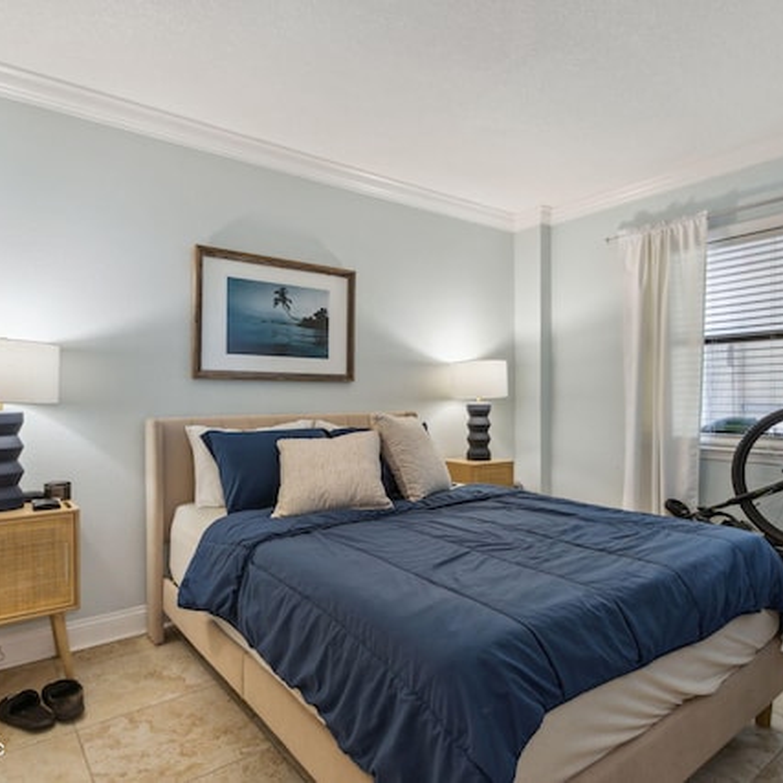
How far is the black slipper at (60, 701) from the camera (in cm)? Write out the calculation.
Edge pixels: (62, 678), (63, 723)
Actual span across the line of sight ≈ 17.2 cm
Span in pixels = √((63 - 62)² + (723 - 678)²) = 45 px
Focal length ≈ 560 px
Depth = focal length · actual span / span in pixels = 560 · 17.2 / 45 = 214.0 cm
